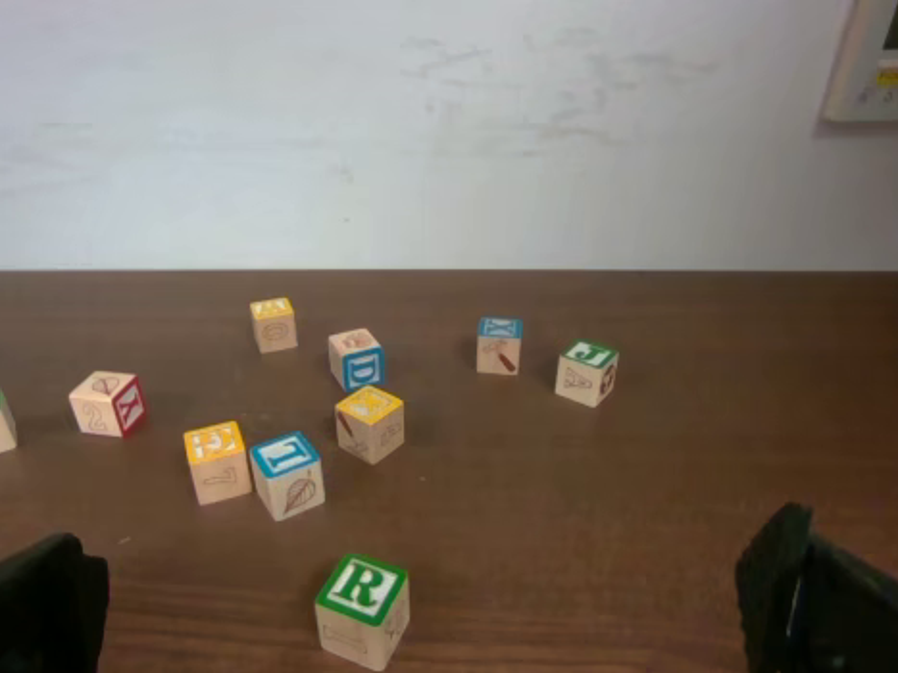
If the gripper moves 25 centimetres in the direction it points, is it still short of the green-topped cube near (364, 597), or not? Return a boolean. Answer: False
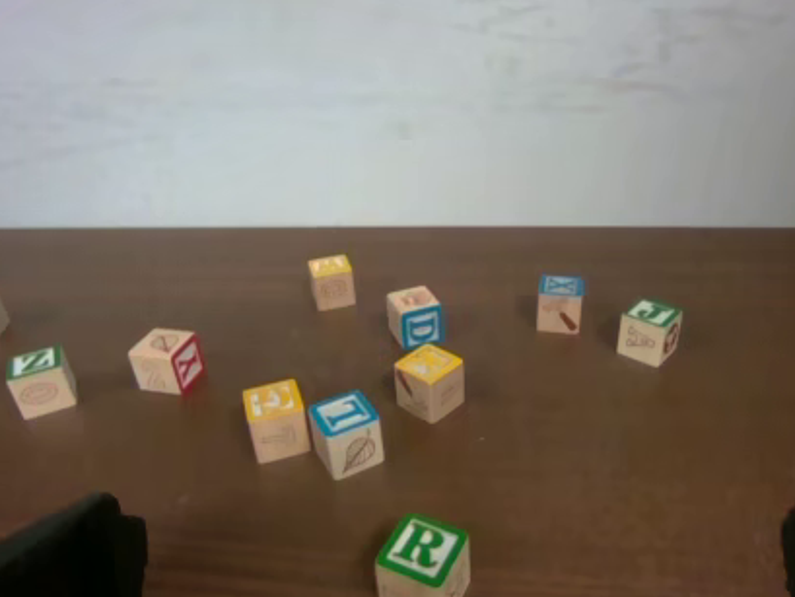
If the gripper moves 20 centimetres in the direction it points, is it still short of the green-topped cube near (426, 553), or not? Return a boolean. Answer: False
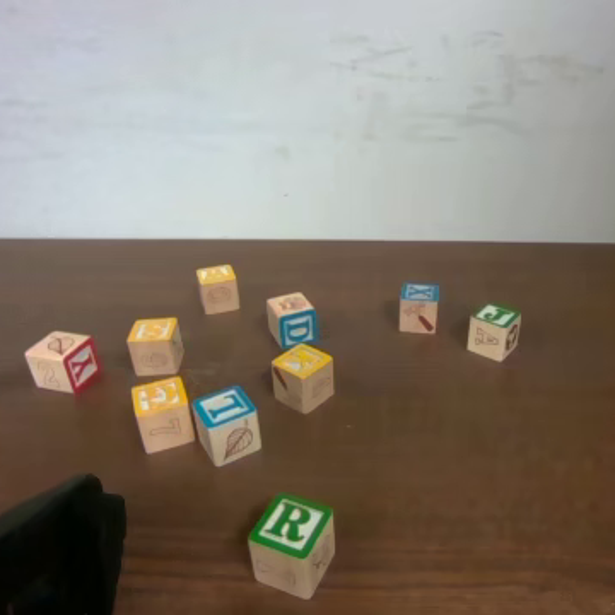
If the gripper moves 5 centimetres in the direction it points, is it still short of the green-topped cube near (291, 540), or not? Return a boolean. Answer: True
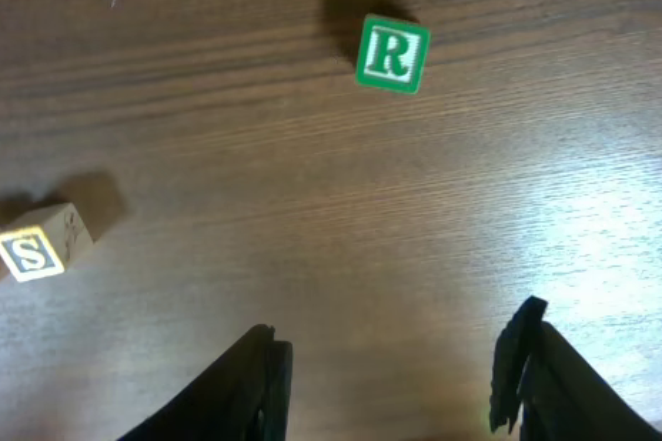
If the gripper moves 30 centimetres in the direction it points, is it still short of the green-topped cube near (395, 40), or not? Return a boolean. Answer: False
